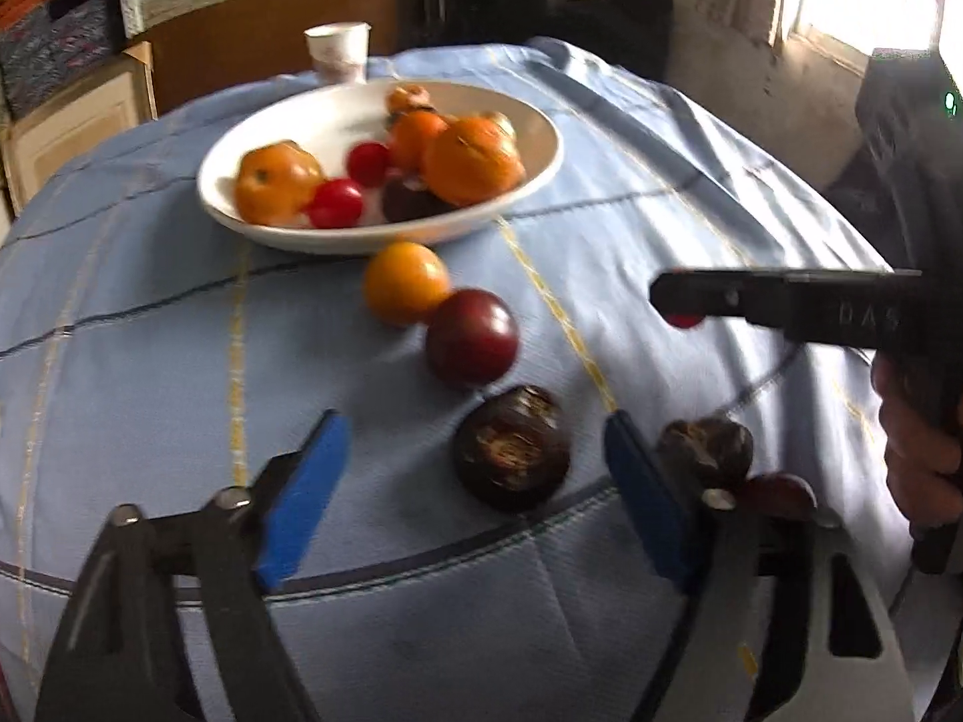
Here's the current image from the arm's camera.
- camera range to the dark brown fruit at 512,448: 0.133 m.
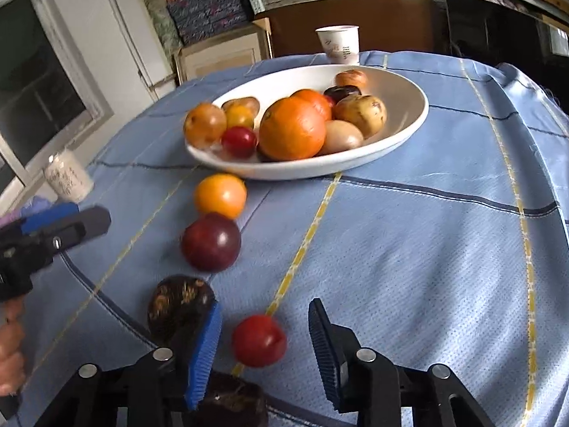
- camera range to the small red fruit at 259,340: 0.115 m.
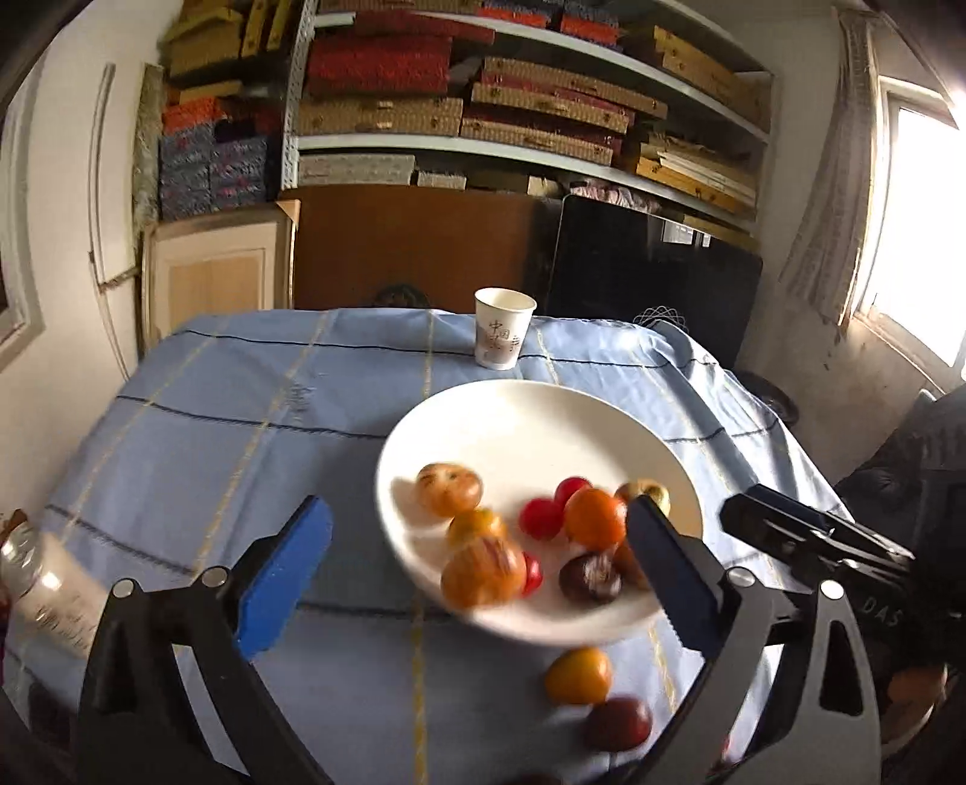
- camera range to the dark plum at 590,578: 0.205 m.
